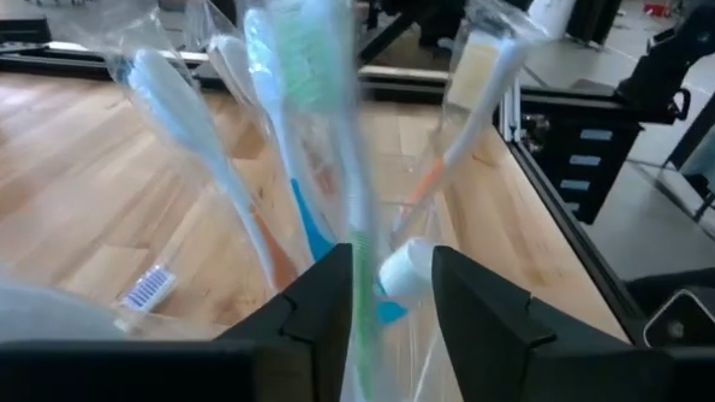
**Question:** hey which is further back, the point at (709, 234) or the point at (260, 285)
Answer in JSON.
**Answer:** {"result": "point at (709, 234)"}

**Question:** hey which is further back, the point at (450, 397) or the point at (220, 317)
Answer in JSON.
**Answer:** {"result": "point at (220, 317)"}

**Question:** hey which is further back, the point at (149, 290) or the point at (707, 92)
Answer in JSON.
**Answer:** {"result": "point at (707, 92)"}

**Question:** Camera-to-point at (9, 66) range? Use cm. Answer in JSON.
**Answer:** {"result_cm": 57}

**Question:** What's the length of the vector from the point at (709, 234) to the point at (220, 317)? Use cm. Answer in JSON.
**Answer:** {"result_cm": 249}

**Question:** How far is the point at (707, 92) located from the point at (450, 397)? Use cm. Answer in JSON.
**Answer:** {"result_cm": 299}

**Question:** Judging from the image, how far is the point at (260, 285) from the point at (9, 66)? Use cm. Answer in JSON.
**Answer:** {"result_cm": 60}

